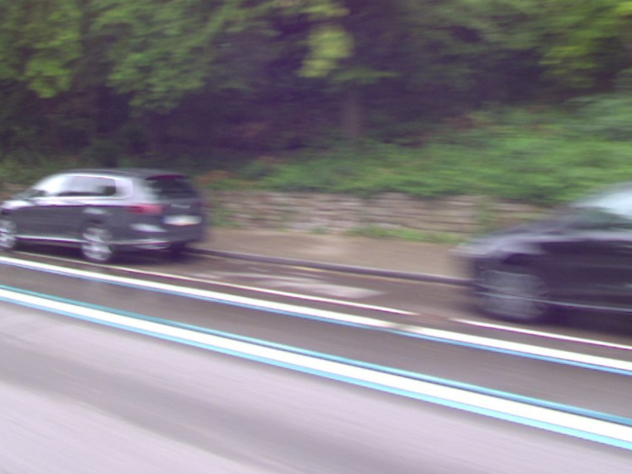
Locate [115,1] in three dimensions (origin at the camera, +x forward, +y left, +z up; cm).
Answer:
(1604, 435, 494)

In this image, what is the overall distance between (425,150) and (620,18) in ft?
15.1

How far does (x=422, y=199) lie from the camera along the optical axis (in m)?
14.4

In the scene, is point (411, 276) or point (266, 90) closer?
point (411, 276)

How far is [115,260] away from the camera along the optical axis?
39.1 feet

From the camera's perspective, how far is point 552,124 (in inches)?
624

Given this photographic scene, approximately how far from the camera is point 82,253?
12379mm

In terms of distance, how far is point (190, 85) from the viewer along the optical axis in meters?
15.8

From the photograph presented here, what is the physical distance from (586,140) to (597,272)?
296 inches

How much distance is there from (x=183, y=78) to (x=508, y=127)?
7.02 m

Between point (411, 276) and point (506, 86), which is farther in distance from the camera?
point (506, 86)

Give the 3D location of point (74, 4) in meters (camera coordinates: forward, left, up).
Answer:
(15.85, 5.19, 4.81)

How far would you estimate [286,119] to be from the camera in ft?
72.9

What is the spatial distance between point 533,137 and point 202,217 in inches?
277

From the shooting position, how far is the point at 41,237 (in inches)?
512

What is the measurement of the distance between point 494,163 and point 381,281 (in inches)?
206

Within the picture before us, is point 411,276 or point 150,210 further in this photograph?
point 150,210

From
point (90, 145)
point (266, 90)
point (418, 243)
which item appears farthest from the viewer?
point (266, 90)

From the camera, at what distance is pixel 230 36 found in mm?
18004

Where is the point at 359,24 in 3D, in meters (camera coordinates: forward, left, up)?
(16.10, -0.92, 4.42)

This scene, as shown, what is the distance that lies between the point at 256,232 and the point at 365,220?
281 cm

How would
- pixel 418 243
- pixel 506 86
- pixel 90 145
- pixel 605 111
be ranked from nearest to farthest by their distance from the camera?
pixel 418 243, pixel 605 111, pixel 506 86, pixel 90 145

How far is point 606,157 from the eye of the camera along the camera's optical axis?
13034 millimetres
